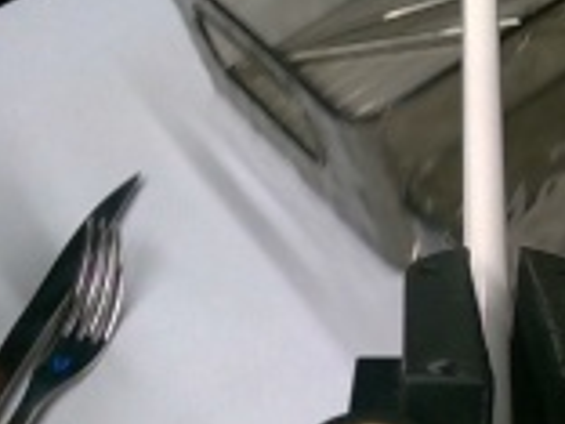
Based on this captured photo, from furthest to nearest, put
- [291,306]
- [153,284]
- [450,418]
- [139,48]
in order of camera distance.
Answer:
[139,48] > [153,284] > [291,306] > [450,418]

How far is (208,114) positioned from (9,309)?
0.381 feet

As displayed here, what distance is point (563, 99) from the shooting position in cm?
21.1

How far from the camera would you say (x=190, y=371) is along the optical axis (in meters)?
0.276

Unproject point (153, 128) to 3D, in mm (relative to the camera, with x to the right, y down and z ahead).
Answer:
(-55, -37, 367)

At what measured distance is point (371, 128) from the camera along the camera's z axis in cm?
21.6

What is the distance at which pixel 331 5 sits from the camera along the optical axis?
0.380 metres

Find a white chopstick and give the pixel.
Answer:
[479, 92]

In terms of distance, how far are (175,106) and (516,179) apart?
191 millimetres

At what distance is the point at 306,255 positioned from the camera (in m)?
0.294

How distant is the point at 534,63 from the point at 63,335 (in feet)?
0.624

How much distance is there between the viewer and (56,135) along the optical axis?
1.254 feet

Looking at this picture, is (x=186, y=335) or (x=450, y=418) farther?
(x=186, y=335)

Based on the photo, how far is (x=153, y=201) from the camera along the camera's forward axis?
0.336m

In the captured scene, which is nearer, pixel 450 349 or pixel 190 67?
pixel 450 349

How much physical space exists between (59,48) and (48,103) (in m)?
0.042

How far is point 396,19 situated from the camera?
1.187 ft

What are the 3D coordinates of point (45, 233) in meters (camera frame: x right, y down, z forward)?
(-0.095, 0.010, 0.342)
